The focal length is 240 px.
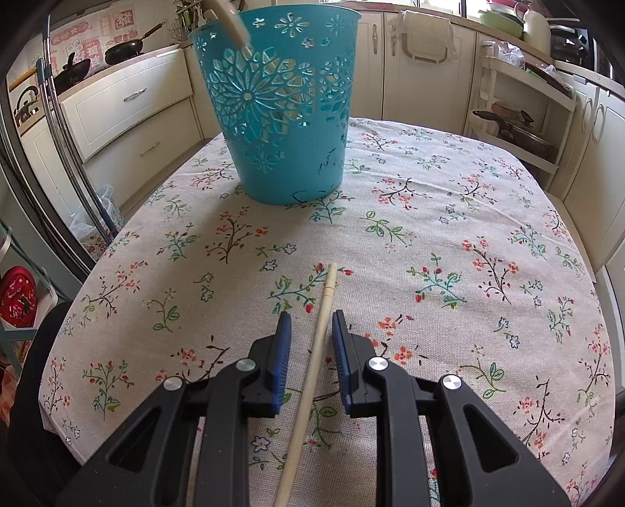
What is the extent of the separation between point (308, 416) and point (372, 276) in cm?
9.0

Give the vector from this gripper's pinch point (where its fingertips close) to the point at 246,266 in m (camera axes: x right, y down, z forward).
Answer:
(-0.046, -0.033, 0.030)

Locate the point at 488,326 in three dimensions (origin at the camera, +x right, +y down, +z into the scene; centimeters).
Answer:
(10.7, 4.0, 11.4)

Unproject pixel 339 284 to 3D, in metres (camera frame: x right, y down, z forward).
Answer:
(0.017, 0.014, 0.145)

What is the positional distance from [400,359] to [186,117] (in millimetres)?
1554

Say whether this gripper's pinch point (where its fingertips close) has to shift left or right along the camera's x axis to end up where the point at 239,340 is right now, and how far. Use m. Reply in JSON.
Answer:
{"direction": "left", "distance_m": 0.042}

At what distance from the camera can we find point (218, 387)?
65mm

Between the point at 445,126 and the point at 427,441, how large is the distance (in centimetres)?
108.2

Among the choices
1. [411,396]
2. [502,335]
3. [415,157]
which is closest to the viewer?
[411,396]

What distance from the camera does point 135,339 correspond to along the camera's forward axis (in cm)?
12.2

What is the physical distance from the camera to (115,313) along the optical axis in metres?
0.13

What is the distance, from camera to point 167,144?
1063mm

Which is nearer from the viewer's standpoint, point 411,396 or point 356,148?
point 411,396

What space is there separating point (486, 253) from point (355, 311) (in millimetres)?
116

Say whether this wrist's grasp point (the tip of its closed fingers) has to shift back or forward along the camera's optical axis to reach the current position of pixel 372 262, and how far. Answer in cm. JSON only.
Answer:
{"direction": "forward", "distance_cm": 2.5}

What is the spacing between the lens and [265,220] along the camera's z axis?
0.19 meters

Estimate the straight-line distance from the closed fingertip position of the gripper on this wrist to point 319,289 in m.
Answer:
0.02

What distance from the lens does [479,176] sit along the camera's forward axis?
22.0 cm

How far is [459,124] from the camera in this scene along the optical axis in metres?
0.74

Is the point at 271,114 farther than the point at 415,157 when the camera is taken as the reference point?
No

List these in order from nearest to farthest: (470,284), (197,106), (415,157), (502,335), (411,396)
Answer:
(411,396) < (502,335) < (470,284) < (415,157) < (197,106)

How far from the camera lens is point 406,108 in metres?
0.80

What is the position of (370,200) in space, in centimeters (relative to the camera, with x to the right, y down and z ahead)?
(5.0, -5.2, 19.6)

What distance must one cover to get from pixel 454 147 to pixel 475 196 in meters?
0.12

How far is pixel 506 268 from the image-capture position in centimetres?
13.9

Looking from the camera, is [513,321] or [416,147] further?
[416,147]

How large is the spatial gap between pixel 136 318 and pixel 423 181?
10.77 inches
